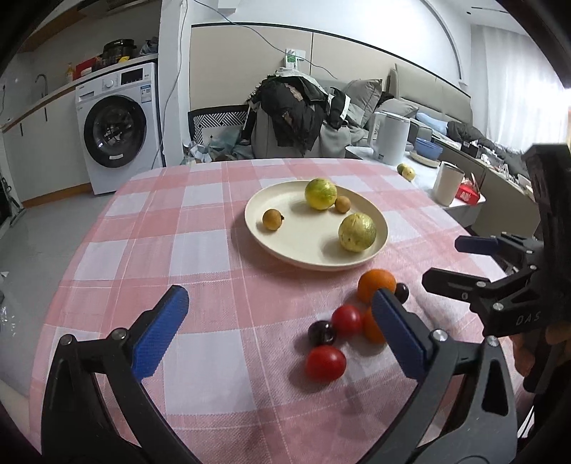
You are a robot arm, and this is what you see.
Prompt: At what distance from the camera does the spot at pixel (163,181) appear?
[A] 414mm
[B] 688mm
[C] 1144mm
[D] 1902mm
Response: [A]

Prompt: Range to the spot at pixel (278,40)?
[A] 1369mm
[B] 2403mm
Response: [A]

Prompt: Work out whether the spot at pixel (163,203) or the spot at pixel (173,245) is the more distant one.
[A] the spot at pixel (173,245)
[B] the spot at pixel (163,203)
Response: [B]

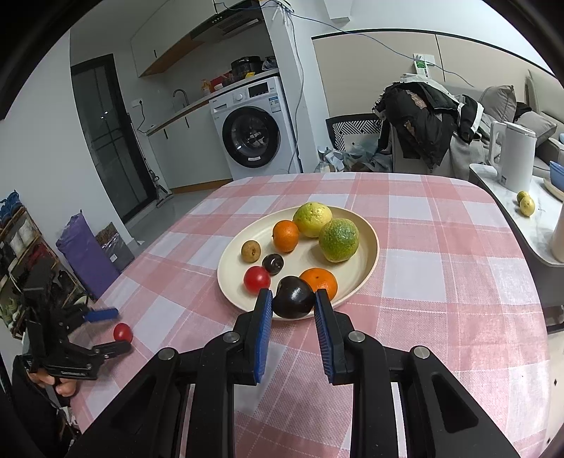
Prompt: At what distance from the camera does the spot at pixel (120,183) appear?
[A] 1753mm
[B] 3540mm
[C] 14442mm
[D] 7150mm
Response: [A]

Prompt: Range to the spot at pixel (355,257)?
[A] 254mm
[B] 867mm
[C] 469mm
Response: [A]

Prompt: Work out whether the spot at pixel (336,143) or the spot at pixel (462,144) is the more distant one.
[A] the spot at pixel (462,144)
[B] the spot at pixel (336,143)
Response: [B]

